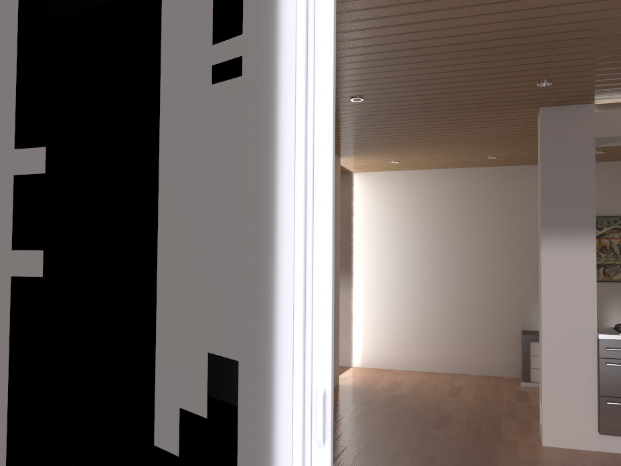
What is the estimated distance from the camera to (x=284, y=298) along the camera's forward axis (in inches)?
69.1

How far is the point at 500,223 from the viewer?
7.67 meters

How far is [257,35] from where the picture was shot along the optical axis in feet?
5.99

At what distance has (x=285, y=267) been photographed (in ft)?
5.77

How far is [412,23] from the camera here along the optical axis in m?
3.16

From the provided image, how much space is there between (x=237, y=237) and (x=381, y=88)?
2819 millimetres

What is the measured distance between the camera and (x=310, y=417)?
1733 millimetres

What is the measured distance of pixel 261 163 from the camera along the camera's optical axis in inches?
70.9

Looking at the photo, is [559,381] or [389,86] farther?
[559,381]

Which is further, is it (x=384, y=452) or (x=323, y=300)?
(x=384, y=452)

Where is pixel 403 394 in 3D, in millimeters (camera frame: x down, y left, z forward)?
(1769, -1014, 6476)

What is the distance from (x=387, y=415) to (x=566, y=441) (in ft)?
5.24

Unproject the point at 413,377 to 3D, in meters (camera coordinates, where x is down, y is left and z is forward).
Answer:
(1.82, -1.30, 7.48)

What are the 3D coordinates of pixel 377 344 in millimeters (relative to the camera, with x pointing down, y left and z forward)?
(1524, -910, 8097)

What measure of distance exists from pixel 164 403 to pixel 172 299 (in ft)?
1.07

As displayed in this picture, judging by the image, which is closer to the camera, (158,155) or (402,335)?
(158,155)

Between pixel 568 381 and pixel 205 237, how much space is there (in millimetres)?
3827

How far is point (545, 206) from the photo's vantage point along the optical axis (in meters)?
4.77

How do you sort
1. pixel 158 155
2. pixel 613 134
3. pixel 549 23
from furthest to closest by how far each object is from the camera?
pixel 613 134 > pixel 549 23 > pixel 158 155

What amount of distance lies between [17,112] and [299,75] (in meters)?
1.06

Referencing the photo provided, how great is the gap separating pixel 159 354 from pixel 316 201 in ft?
2.30

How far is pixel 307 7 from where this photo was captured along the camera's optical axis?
180 centimetres

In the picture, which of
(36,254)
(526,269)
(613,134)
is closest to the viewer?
(36,254)
